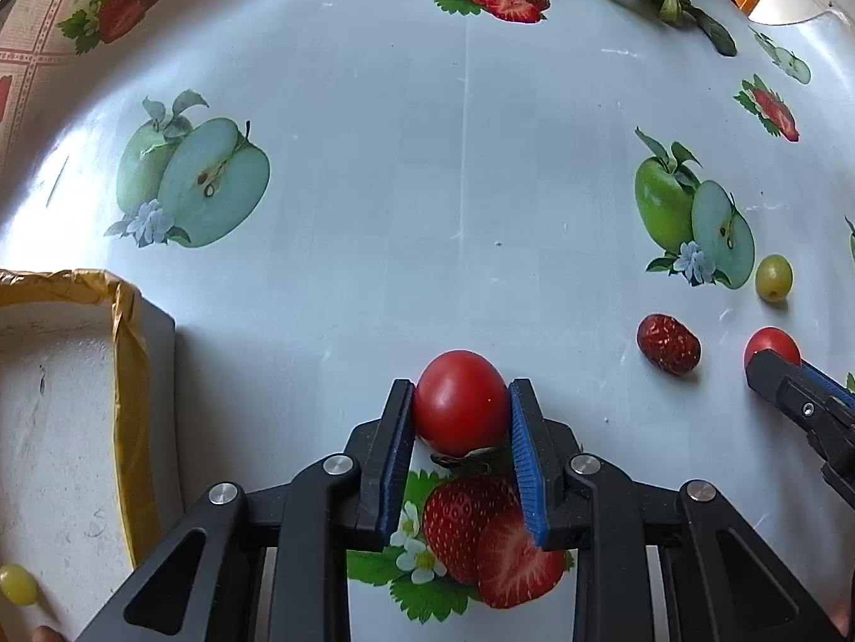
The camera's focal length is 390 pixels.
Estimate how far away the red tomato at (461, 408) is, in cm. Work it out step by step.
Actual size ≈ 3.0 cm
Endpoints: (450, 351), (470, 453)
Size in the image = √((470 − 450)² + (453 − 351)²) = 104 px
Distance from the camera = focal length × actual size ÷ size in the image = 390 × 3.0 ÷ 104 = 11.2 cm
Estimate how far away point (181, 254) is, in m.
0.128
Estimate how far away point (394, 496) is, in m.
0.075
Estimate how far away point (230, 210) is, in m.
0.135
